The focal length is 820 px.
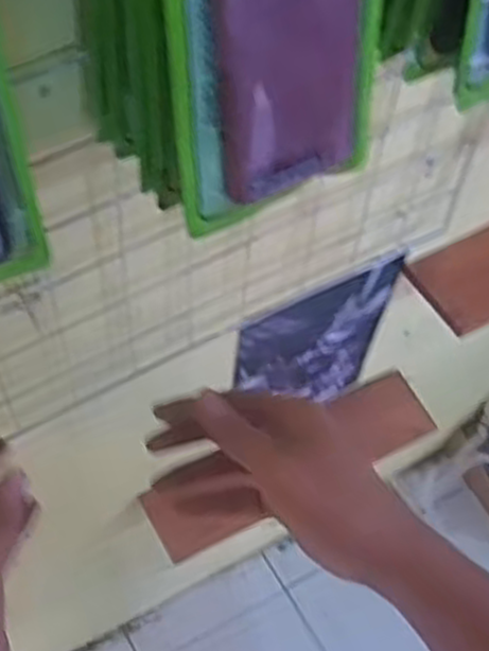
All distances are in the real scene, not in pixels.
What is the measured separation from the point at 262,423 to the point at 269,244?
1.017 ft

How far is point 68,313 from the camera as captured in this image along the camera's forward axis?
23.92 inches

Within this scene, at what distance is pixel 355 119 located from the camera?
0.444 m

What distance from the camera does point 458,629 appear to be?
0.376 metres

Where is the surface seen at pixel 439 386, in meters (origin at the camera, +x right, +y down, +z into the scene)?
(0.349, 0.117, 1.522)

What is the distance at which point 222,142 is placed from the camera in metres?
0.407

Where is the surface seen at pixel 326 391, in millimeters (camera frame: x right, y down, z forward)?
(100, 87, 1044)

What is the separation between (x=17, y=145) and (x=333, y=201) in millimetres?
374

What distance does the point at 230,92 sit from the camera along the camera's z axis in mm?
392

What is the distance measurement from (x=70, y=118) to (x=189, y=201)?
11.7 cm

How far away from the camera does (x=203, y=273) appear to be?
678mm

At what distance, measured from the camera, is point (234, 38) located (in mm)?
376

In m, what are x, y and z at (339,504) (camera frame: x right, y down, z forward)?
(0.045, 0.087, 0.391)

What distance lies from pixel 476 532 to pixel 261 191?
1.282m

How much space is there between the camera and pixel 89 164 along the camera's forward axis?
0.535 m

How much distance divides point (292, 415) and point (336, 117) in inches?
6.01

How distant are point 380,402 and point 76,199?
2.259ft

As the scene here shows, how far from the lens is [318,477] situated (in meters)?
0.394
